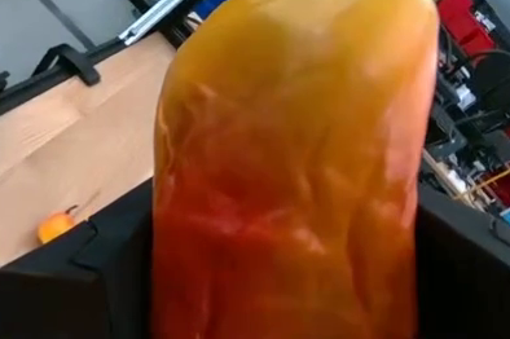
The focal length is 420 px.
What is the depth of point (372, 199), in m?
0.068
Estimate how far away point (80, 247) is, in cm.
6.4
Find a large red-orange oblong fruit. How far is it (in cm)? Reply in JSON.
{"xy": [297, 96], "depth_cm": 6.8}
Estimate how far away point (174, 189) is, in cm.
7.3
